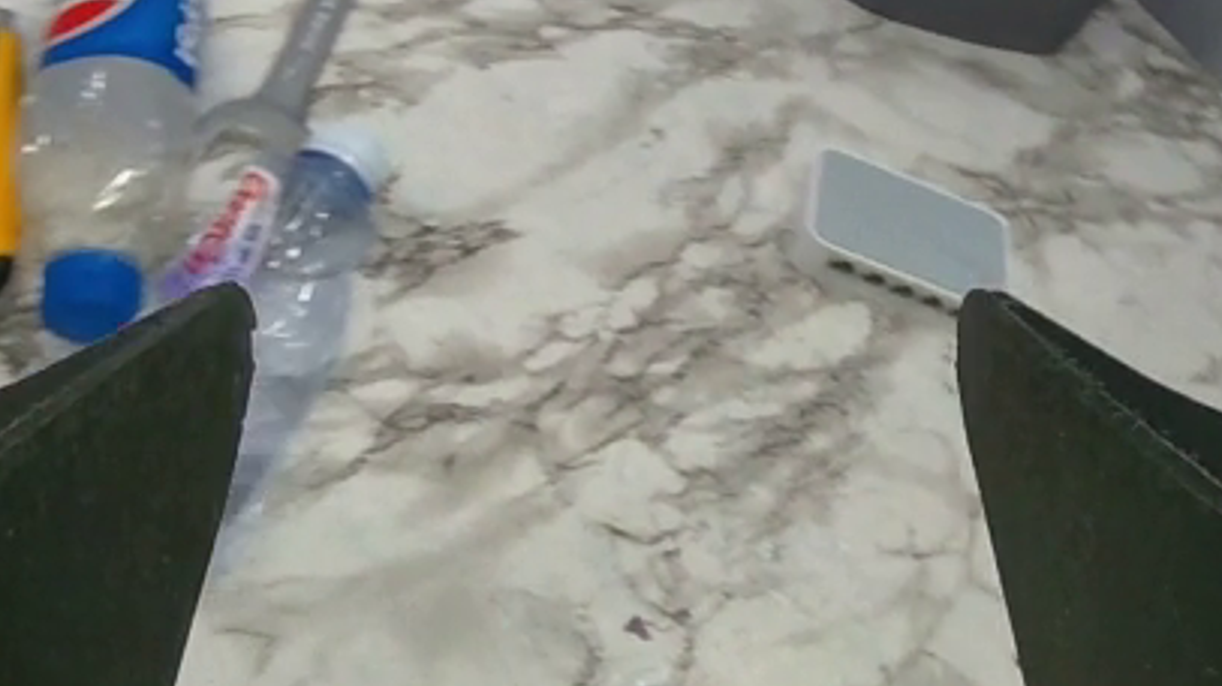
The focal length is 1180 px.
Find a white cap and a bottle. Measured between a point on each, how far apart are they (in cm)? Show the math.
White cap: pixel (356, 145), depth ≈ 44.2 cm
Bottle: pixel (109, 109), depth ≈ 40.2 cm
Gap in the image plane ≈ 7.6 cm
Depth gap = 44.2 − 40.2 = 4.0 cm
Distance = √(gap in the image plane² + depth gap²) = √(7.6² + 4.0²) = 8.6 cm
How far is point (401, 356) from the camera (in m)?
0.436
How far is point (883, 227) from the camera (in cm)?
54.7
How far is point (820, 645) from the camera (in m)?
0.414
